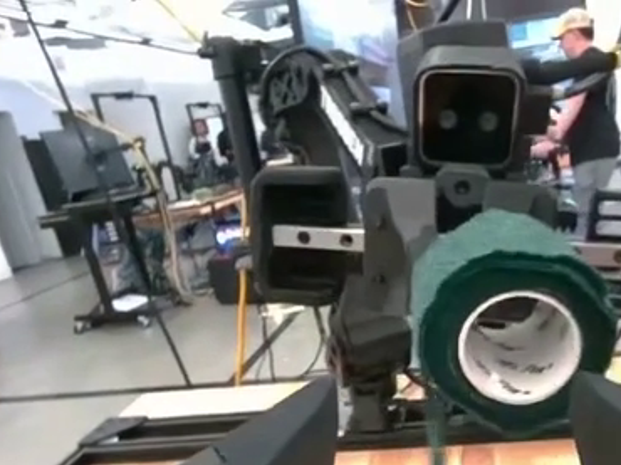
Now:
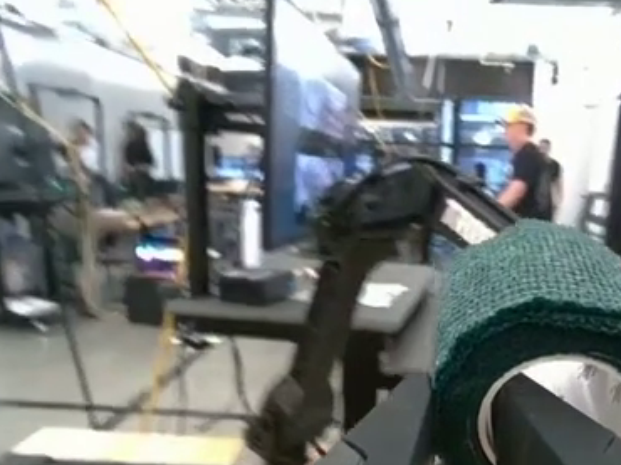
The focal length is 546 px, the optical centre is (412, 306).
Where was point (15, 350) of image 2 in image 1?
[124, 344]
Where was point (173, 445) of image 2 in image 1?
[263, 393]
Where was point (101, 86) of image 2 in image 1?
[156, 85]
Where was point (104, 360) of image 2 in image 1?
[201, 342]
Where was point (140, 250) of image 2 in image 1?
[220, 236]
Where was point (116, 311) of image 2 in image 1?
[205, 295]
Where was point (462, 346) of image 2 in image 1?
moved
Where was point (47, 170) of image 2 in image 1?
[121, 171]
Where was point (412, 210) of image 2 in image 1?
moved
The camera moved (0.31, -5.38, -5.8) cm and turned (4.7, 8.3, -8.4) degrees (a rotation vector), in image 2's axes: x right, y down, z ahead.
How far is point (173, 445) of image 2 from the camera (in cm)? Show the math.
Match in image 1: (263, 393)
Lens distortion: small
Corrected for the turn = (263, 393) rotated by (-4.7, -8.3, 8.4) degrees = (155, 415)
Shift in y = 415 - 445 = -30 px
Pixels from centre = 415 - 306 = 109 px
Depth = (focal length × move down - pixels from centre × move ahead) / shift = (546 × (-5.38) - 109 × (-5.8)) / (-30) = (-2937.48 - (-632.2)) / (-30) = -2305.28 / (-30) = 76.8 cm
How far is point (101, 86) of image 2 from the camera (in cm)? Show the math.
Match in image 1: (156, 85)
Lens distortion: small
Corrected for the turn = (156, 85) rotated by (-4.7, -8.3, 8.4) degrees = (98, 79)
Shift in y = 79 - 86 = -7 px, too small to triangulate
Depth by eye ≈ 484.0 cm
